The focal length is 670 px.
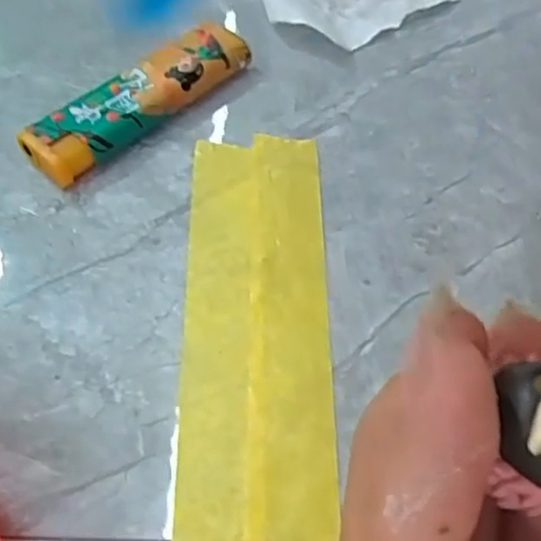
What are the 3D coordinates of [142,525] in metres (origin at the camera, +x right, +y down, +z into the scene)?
(-0.027, 0.053, 0.141)

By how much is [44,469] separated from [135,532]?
2.6 cm

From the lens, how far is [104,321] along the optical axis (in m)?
0.170

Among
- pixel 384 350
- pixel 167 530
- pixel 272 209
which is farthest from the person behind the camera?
pixel 272 209

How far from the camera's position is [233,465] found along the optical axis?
148mm

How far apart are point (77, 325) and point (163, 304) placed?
0.022 meters

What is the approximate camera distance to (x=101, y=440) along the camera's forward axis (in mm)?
152

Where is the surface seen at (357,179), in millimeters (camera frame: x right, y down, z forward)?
(25, -27, 197)

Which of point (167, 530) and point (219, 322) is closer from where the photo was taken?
point (167, 530)

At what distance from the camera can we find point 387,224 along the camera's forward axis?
18.7 cm

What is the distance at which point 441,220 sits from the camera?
187mm

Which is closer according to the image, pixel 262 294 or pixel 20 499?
pixel 20 499

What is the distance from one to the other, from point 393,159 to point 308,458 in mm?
96

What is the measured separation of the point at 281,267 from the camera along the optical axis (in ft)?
0.587

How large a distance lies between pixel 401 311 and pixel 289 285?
2.9 cm

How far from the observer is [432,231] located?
7.30 inches

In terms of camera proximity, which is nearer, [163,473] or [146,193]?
[163,473]

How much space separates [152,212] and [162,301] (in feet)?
0.101

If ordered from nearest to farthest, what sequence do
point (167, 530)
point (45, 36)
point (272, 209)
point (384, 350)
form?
1. point (167, 530)
2. point (384, 350)
3. point (272, 209)
4. point (45, 36)

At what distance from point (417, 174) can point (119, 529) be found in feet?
0.410

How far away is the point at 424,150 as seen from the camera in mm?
203

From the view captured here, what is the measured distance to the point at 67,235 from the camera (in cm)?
18.6

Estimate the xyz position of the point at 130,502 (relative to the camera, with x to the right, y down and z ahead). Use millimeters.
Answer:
(-30, 50, 143)
